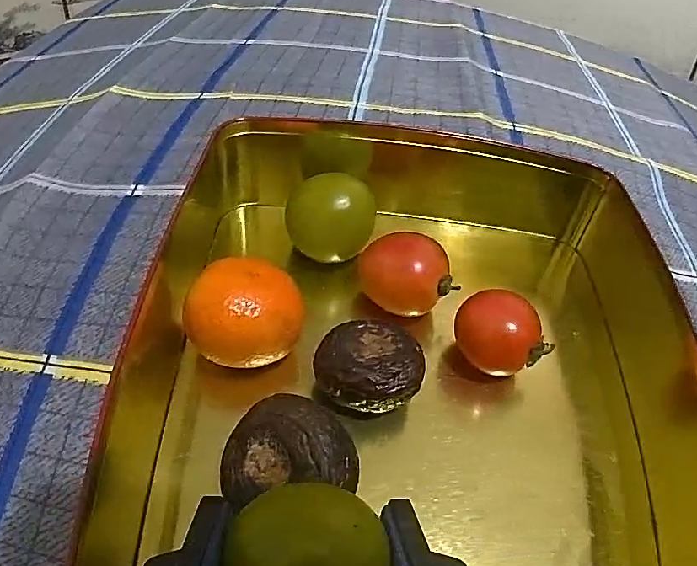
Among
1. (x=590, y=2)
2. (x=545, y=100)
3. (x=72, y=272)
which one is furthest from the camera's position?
(x=590, y=2)

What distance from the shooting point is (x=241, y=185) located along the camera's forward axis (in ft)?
0.733

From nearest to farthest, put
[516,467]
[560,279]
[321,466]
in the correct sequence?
1. [321,466]
2. [516,467]
3. [560,279]

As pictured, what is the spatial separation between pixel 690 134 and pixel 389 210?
36.2cm

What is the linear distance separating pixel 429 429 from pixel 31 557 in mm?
139

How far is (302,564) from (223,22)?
1.558 feet

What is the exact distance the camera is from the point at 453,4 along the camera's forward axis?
1.791ft

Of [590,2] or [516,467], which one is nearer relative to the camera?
[516,467]

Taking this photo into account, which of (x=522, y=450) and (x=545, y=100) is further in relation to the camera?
(x=545, y=100)

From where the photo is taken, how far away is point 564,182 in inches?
8.68

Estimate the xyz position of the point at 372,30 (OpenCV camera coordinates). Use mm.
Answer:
(26, -234, 437)

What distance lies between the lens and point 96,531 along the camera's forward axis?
0.098 metres

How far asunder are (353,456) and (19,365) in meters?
0.136

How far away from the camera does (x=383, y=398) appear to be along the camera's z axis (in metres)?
0.157

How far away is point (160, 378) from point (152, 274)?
35mm

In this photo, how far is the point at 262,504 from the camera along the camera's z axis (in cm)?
10.0

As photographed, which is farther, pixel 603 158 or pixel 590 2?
pixel 590 2

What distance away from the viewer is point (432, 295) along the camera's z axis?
18.9cm

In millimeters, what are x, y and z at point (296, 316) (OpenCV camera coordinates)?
(-17, 11, 171)

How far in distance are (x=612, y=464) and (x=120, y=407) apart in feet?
0.548

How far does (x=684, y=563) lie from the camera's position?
0.405ft

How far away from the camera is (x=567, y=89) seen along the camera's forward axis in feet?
1.317

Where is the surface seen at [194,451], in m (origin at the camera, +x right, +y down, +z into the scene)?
(-0.049, 0.053, 0.154)
